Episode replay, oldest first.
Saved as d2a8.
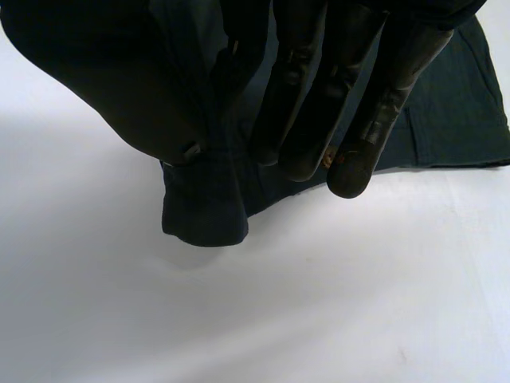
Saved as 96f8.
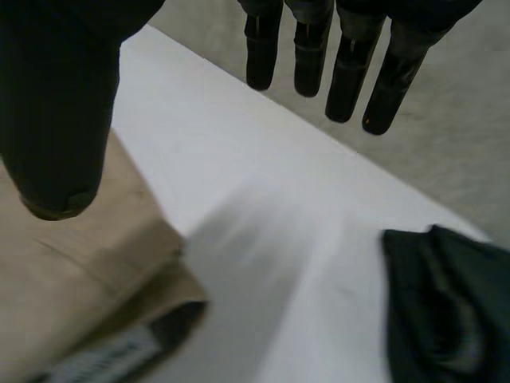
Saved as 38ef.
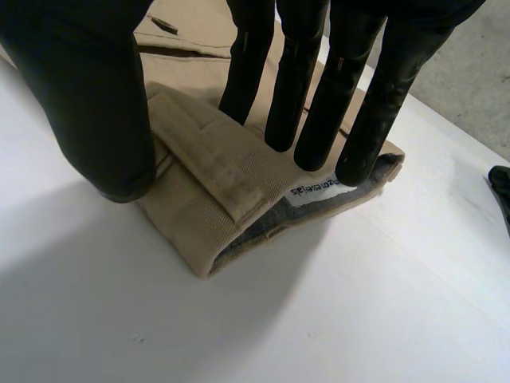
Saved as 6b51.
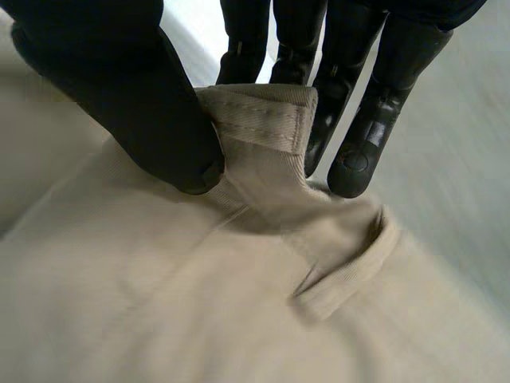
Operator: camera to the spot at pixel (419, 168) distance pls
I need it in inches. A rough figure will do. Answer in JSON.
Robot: {"value_in": 26}
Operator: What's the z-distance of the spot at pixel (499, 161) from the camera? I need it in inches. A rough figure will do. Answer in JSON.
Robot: {"value_in": 23}
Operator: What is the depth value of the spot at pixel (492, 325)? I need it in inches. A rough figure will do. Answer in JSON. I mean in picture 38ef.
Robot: {"value_in": 7}
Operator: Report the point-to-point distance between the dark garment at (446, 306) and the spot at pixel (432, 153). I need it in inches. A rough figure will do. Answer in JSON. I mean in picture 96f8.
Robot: {"value_in": 16}
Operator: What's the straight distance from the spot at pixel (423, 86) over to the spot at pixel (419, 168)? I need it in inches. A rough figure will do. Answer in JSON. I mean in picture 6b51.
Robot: {"value_in": 8}
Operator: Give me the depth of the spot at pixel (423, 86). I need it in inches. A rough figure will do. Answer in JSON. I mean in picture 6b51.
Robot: {"value_in": 28}
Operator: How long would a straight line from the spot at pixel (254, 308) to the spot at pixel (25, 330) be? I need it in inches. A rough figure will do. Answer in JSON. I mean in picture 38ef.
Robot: {"value_in": 3}
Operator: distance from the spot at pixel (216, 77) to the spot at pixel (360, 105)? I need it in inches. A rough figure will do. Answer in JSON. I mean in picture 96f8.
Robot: {"value_in": 11}
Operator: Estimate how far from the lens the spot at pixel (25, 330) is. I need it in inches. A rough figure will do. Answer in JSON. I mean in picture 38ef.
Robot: {"value_in": 3}
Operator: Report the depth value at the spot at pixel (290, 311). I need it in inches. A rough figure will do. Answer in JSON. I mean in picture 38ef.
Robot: {"value_in": 5}
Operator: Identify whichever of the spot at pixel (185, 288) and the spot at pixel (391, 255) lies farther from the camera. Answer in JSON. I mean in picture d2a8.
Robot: {"value": "spot at pixel (391, 255)"}
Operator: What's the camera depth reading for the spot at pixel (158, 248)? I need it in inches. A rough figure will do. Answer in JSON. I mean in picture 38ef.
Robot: {"value_in": 4}
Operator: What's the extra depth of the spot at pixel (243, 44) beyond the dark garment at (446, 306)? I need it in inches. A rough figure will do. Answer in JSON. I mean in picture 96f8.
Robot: {"value_in": 15}
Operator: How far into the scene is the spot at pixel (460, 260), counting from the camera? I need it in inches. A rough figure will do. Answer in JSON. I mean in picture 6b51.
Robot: {"value_in": 22}
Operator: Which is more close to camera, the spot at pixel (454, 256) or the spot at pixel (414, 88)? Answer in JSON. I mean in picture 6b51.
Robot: {"value": "spot at pixel (454, 256)"}
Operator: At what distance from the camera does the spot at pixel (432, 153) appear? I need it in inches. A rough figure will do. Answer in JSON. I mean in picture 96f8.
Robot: {"value_in": 22}
